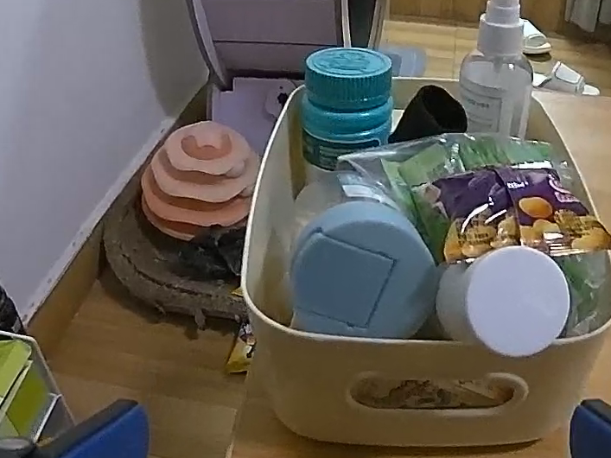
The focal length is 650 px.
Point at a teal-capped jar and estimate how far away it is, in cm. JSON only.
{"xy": [348, 107], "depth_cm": 31.1}
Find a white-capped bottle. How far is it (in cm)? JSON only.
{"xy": [510, 301], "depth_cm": 18.2}
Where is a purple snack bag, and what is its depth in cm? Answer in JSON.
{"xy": [510, 213], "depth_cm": 21.7}
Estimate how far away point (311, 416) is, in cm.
23.9
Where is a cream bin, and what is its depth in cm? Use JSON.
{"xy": [419, 403], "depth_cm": 23.0}
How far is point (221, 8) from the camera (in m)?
1.066
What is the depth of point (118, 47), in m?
1.053
